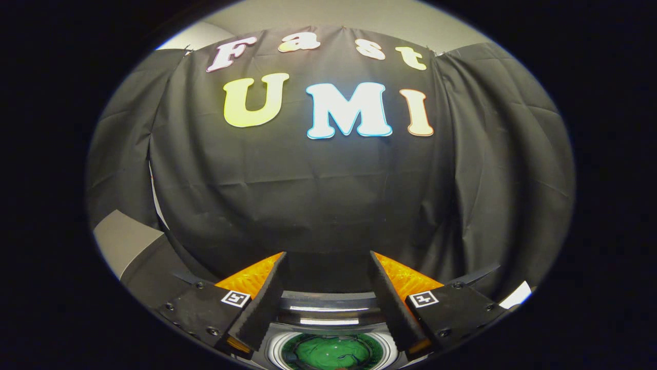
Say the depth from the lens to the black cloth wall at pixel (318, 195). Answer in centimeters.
68.3 centimeters
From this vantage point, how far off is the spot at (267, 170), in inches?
25.5 inches
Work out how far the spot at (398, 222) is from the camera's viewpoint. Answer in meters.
0.759 meters
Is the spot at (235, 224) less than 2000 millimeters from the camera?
yes
